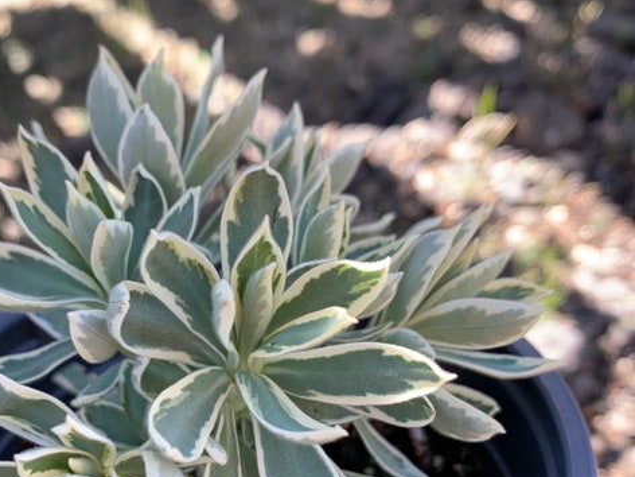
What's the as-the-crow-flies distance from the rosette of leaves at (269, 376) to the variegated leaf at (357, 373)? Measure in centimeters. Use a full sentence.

The distance of the rosette of leaves at (269, 376) from the variegated leaf at (357, 373) is about 2.2 centimetres.

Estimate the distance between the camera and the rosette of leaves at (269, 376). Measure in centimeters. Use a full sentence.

The rosette of leaves at (269, 376) appears at a camera distance of 29.7 centimetres.

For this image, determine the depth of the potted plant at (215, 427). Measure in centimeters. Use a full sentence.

Relative to the camera, the potted plant at (215, 427) sits at a depth of 29.9 centimetres.

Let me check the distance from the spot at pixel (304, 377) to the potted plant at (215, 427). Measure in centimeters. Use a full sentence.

Going straight from the spot at pixel (304, 377) to the potted plant at (215, 427) covers 2.4 centimetres.

